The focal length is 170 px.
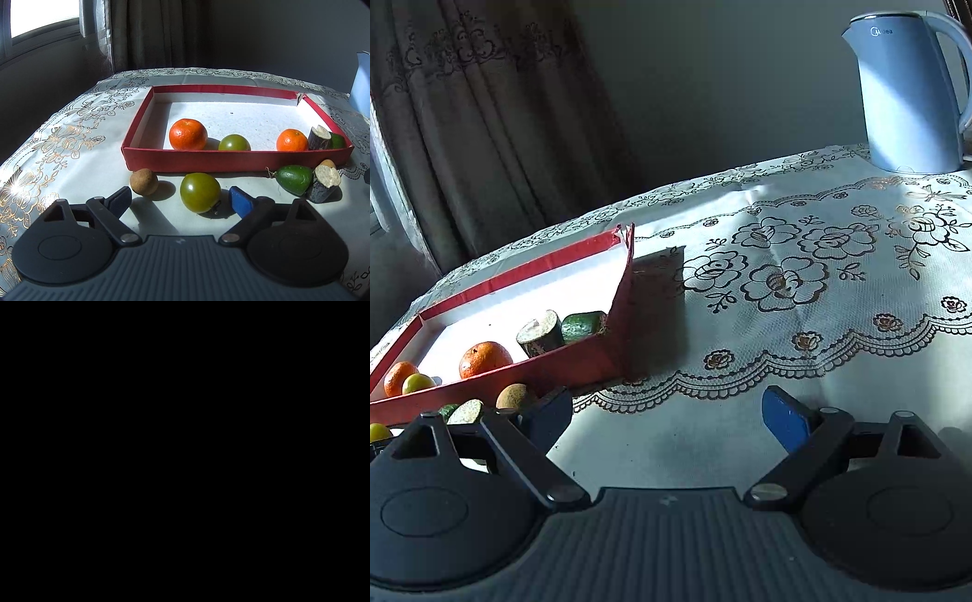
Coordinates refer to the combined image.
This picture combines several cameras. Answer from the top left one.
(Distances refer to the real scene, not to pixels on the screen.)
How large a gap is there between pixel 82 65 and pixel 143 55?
0.28 meters

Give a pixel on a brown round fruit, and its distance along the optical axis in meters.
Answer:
[143, 182], 0.149 meters

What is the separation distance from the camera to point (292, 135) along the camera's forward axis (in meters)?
0.17

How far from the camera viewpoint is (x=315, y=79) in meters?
0.89

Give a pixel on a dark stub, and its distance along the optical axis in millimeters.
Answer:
(320,138), 168 millimeters

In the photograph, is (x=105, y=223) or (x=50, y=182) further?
(x=50, y=182)

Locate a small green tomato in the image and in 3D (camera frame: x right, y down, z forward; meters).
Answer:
(233,143), at (0.054, -0.004, 0.169)

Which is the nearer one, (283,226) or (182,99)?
(283,226)

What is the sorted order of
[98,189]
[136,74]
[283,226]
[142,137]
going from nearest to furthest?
[283,226]
[98,189]
[142,137]
[136,74]

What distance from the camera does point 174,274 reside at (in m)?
0.04

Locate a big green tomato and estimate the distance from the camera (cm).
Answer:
[200,192], 13.0 cm

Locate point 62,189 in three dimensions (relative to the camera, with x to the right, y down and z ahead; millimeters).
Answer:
(-137, 49, 160)

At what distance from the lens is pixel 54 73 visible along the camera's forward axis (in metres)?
0.54

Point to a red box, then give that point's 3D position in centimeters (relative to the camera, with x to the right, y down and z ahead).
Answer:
(231, 159), at (4.9, 1.2, 16.2)

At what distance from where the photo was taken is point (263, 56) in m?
1.00

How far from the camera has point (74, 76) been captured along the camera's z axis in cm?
61.5

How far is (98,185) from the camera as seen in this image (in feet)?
0.55

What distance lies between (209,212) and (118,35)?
0.69 m

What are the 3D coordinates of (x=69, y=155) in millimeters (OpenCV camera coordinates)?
(-160, 12, 210)

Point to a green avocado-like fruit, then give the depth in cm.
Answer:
(294,182), 14.0 cm

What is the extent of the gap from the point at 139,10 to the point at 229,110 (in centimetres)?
59.5

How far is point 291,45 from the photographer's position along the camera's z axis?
0.86m

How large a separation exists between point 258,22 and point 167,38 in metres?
0.69
